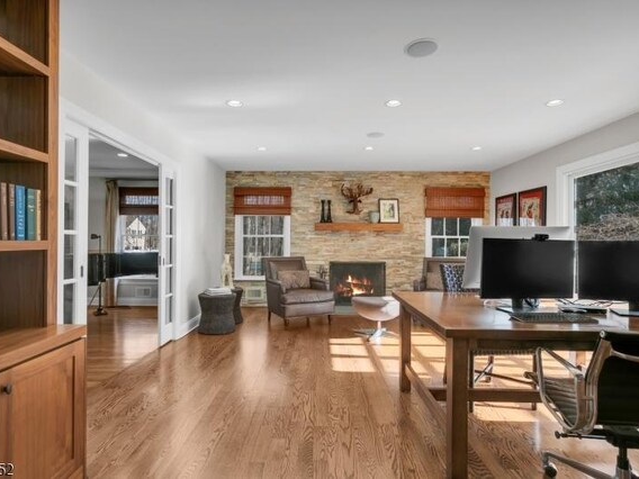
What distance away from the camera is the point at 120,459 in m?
2.02

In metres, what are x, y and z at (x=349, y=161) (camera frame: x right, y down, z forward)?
(0.47, -1.23, 5.85)

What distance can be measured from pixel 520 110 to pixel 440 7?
2034 mm

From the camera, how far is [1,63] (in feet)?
5.23

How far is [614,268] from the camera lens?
2.22m

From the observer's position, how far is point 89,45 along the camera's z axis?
2391 mm

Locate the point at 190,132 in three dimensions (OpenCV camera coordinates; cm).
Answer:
(-150, -125, 430)

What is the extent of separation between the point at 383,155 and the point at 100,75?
3.71 m

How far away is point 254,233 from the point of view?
6.76m

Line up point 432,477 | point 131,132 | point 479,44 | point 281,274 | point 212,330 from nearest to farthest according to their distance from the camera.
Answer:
point 432,477
point 479,44
point 131,132
point 212,330
point 281,274

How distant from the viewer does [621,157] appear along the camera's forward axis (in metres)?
3.83

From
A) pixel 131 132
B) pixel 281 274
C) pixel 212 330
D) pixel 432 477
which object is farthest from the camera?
pixel 281 274

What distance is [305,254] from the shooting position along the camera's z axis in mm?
6668

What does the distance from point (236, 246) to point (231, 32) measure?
4751 millimetres

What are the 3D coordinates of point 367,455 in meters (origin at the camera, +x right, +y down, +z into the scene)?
(0.27, 1.21, 2.08)

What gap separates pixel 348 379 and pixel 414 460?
1.23m

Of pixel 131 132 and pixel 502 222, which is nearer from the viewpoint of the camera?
pixel 131 132

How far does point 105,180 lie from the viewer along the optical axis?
666 cm

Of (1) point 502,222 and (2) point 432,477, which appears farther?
(1) point 502,222

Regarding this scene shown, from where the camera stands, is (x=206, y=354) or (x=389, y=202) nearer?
(x=206, y=354)

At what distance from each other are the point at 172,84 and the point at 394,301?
3.33 metres

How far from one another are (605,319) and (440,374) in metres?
1.61

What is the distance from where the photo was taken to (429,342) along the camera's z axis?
179 inches
